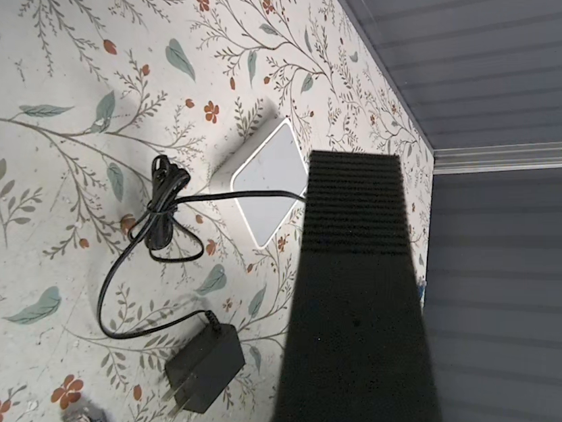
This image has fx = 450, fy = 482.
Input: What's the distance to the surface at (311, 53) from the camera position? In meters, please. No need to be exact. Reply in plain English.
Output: From the viewpoint of this photo, the surface at (311, 53) is 0.50 m away.
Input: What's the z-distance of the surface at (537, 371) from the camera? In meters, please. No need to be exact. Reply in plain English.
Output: The surface at (537, 371) has a depth from the camera of 0.76 m.
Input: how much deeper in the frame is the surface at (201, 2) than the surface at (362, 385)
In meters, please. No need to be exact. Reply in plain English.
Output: Along the depth axis, the surface at (201, 2) lies beyond the surface at (362, 385) by 0.29 m.
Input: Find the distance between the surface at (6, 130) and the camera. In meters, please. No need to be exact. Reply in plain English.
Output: The distance between the lens and the surface at (6, 130) is 0.25 m.
